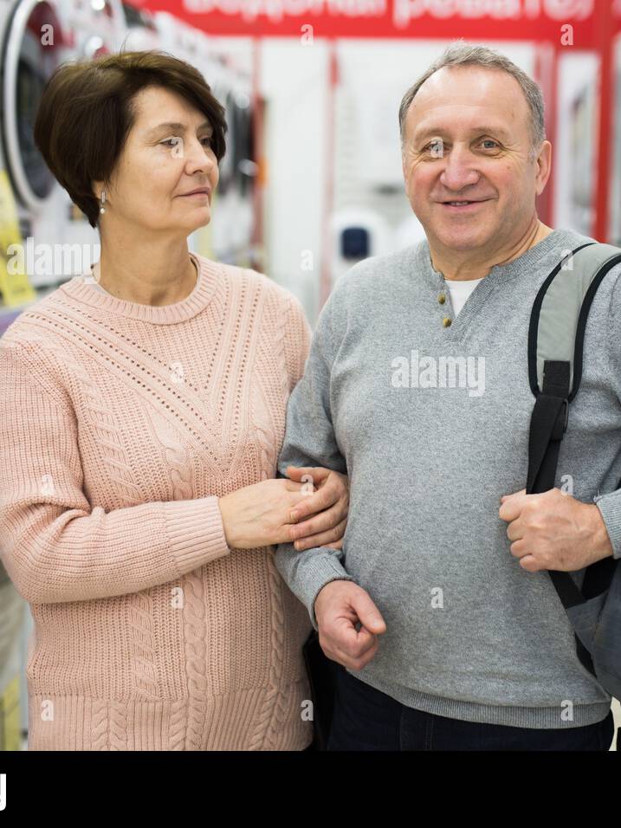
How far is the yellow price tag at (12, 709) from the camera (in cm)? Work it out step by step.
Edge pixels: (13, 678), (15, 750)
Real size: about 16.4 cm
Apparent size = sqrt((15 - 13)^2 + (750 - 678)^2) = 72 px
Focal length: about 1010 px
Depth = focal length * real size / apparent size = 1010 * 16.4 / 72 = 230.1 cm
